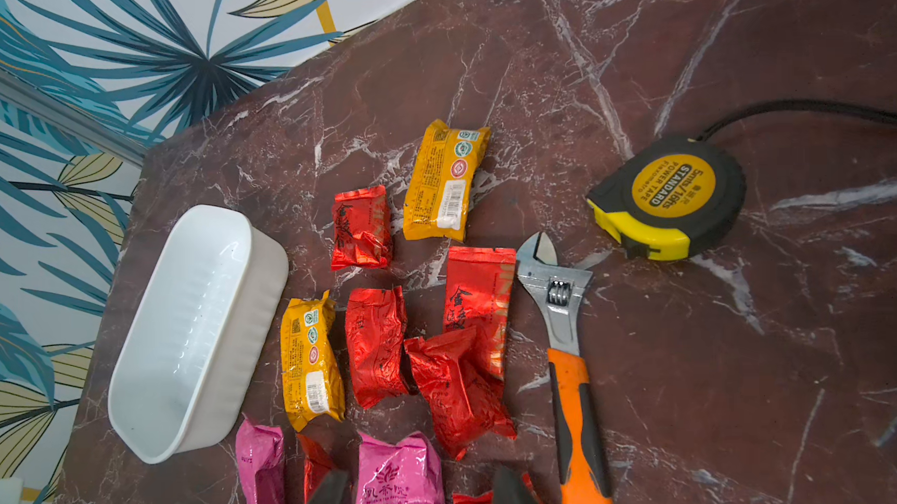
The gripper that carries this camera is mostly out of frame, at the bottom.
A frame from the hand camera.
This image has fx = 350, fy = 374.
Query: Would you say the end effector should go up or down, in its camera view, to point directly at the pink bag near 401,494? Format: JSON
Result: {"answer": "down"}
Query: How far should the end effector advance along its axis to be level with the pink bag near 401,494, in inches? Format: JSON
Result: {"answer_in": 3.5}
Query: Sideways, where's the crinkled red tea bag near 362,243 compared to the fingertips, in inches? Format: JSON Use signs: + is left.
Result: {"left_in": 2.1}
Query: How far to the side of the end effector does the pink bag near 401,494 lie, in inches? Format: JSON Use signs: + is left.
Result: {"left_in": 0.5}
